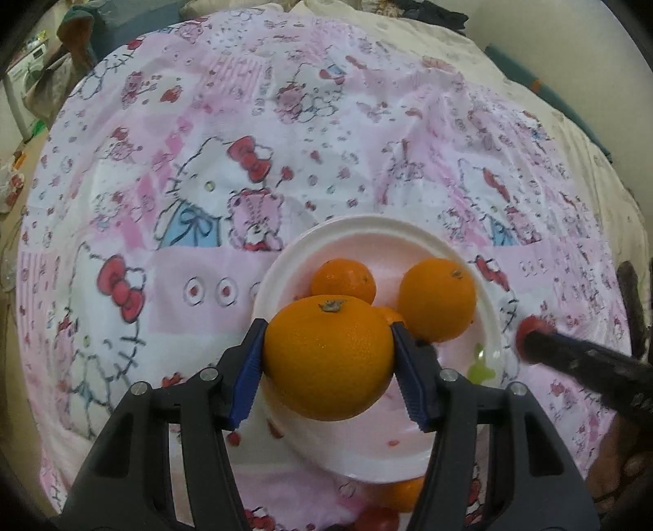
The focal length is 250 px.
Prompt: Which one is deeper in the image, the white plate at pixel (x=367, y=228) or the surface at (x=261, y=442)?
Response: the white plate at pixel (x=367, y=228)

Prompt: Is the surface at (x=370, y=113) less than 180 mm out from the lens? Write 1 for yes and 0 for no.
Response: 0

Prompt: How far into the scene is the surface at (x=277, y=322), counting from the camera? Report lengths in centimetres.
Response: 10.1 cm

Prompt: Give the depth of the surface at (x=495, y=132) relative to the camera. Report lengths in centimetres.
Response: 36.5 cm

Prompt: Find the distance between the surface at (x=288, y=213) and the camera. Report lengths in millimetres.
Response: 192 mm

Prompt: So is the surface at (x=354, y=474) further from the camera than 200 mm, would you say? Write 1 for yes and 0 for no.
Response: 0

